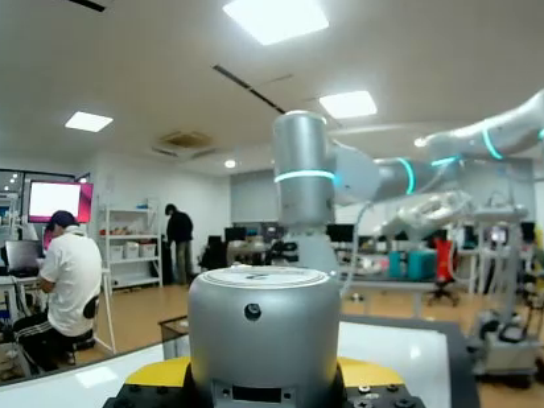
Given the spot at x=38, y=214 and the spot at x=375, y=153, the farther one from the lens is the spot at x=375, y=153.
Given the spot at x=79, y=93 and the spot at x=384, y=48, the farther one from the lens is the spot at x=79, y=93.
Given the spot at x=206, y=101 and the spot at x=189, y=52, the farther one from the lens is the spot at x=206, y=101.
